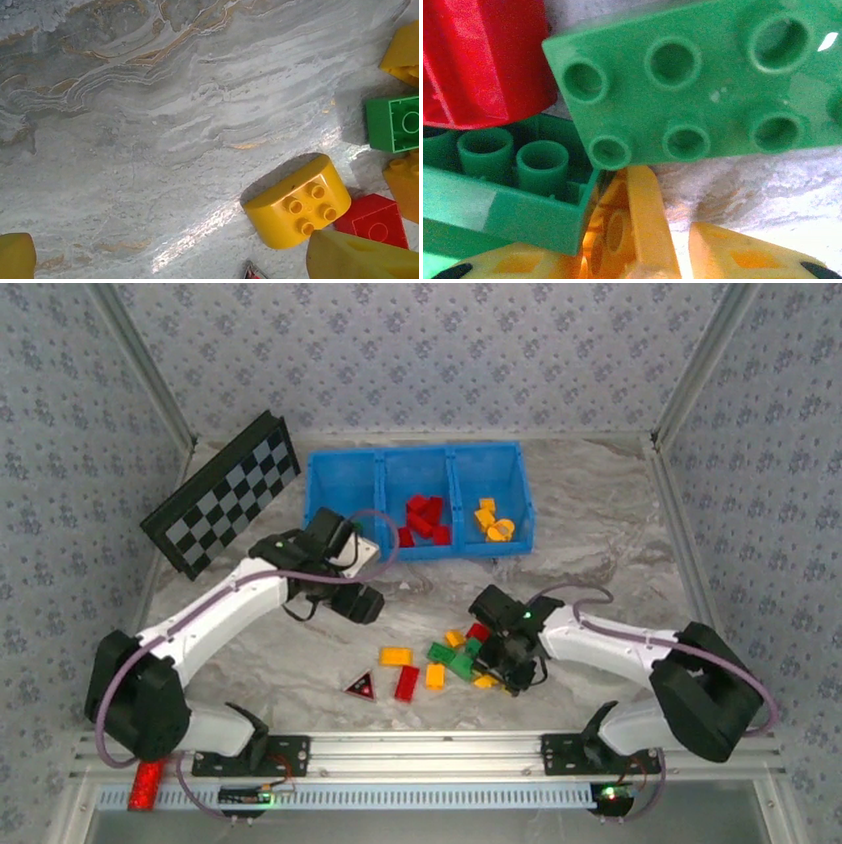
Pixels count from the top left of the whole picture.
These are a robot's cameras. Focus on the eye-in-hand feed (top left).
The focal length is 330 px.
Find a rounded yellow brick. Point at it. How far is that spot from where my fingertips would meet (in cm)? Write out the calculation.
Where the fingertips would meet: at (169, 250), depth ≈ 9.3 cm
Rounded yellow brick: at (297, 200), depth ≈ 19.0 cm
Forward = object depth - fingertip depth = 19.0 - 9.3 = 9.7 cm
Right of the fingertips ≈ 7.5 cm
Down from the fingertips ≈ 0.8 cm
Straight-line distance = √(forward² + right² + down²) = √(9.7² + 7.5² + 0.8²) = 12.3 cm
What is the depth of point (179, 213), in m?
0.206
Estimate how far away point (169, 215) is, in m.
0.205
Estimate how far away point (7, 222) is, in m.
0.194
